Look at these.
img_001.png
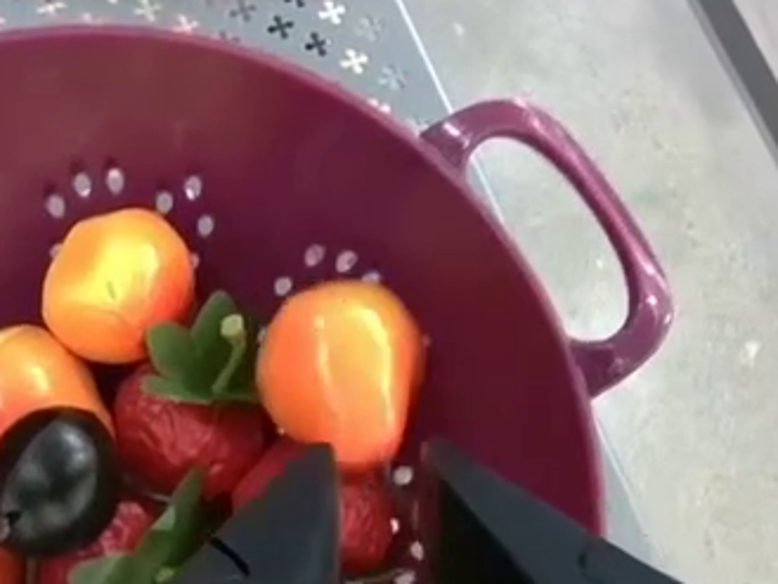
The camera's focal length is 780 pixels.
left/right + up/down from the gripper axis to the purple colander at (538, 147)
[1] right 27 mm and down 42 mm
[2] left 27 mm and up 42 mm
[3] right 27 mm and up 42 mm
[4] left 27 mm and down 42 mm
3
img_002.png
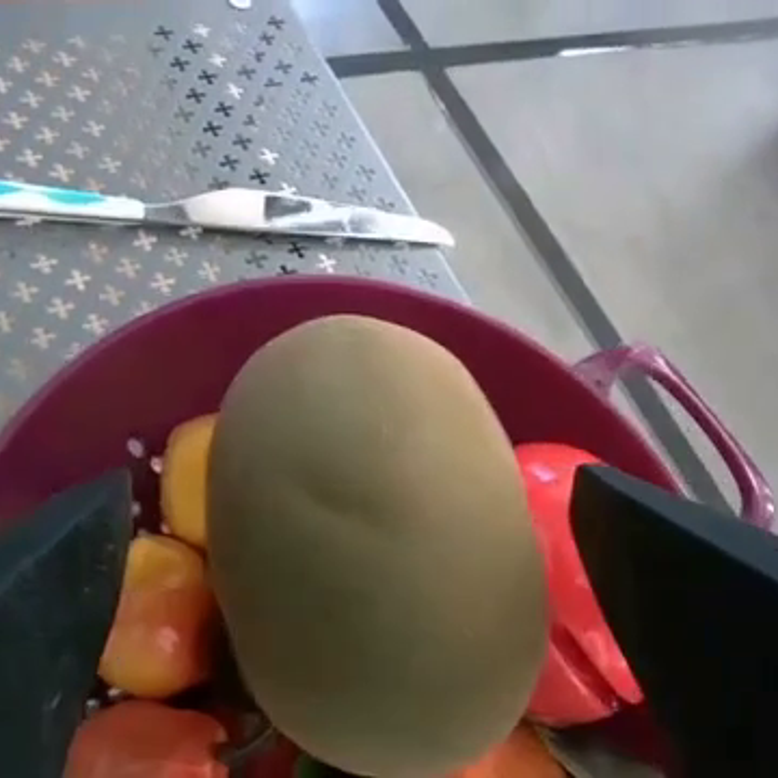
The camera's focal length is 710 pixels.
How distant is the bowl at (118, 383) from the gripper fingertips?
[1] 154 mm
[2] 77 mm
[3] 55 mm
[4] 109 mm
3
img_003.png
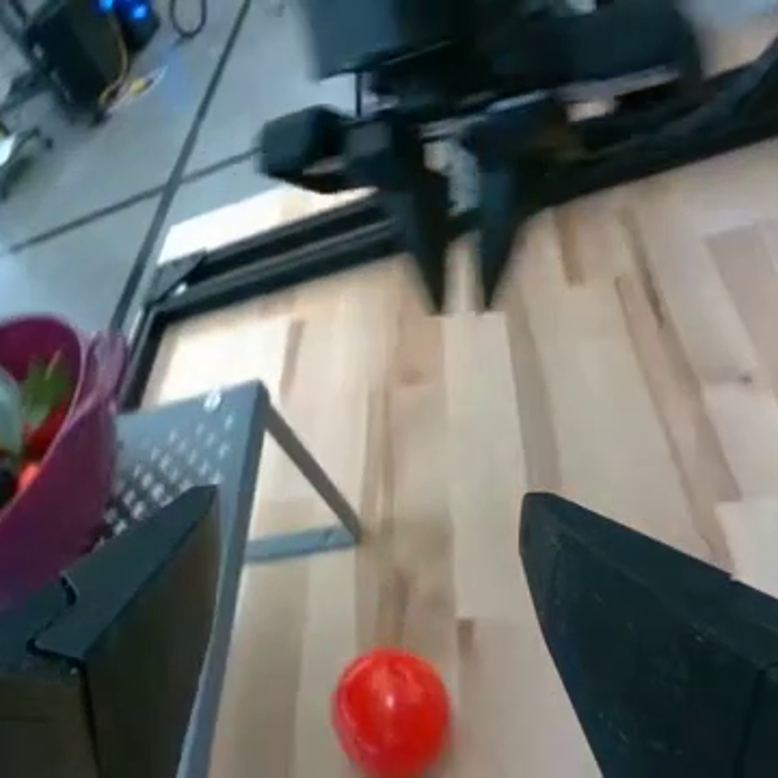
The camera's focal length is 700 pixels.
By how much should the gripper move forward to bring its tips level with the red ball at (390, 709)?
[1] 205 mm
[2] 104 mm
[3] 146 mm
3
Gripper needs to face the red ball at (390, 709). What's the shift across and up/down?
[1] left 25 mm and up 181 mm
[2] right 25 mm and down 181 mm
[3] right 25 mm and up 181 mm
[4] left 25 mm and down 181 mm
2
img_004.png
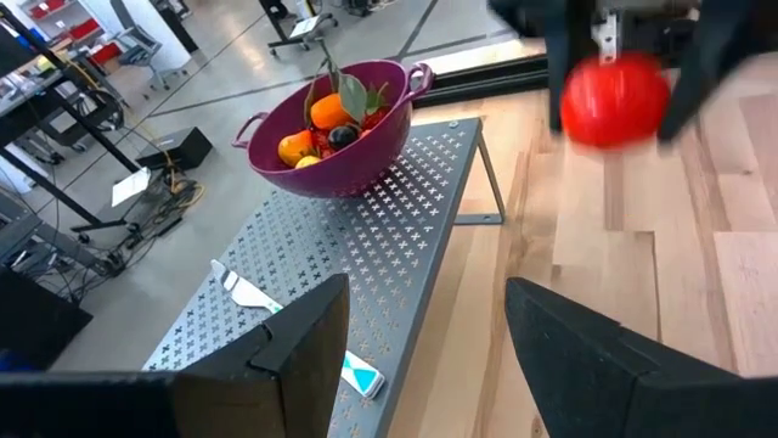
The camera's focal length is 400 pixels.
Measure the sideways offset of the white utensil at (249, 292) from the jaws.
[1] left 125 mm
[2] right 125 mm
1
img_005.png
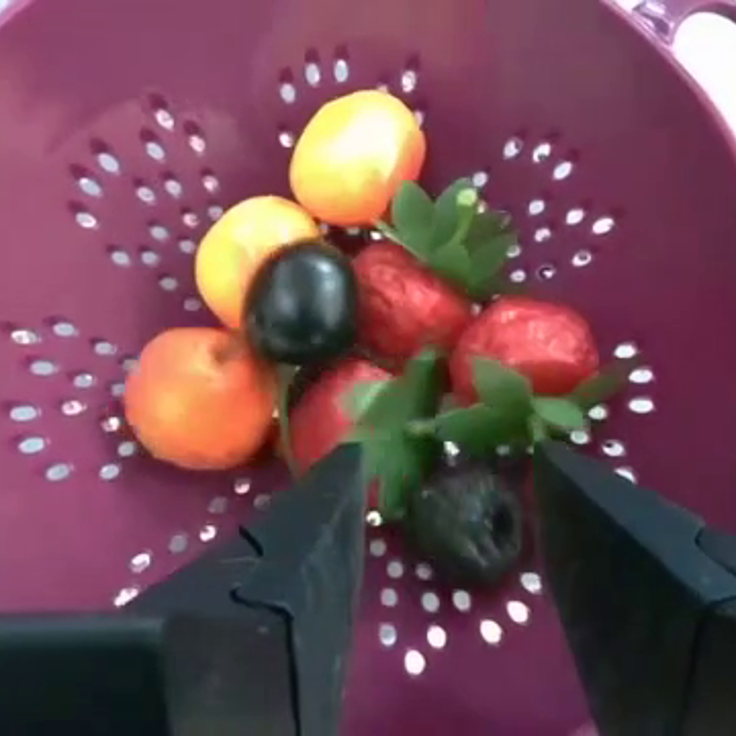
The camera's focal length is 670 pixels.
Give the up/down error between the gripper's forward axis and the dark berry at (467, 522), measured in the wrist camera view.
Down 17 mm
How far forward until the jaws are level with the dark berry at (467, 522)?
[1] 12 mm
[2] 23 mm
1
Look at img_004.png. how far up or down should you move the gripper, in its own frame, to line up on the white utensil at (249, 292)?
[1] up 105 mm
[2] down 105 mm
2
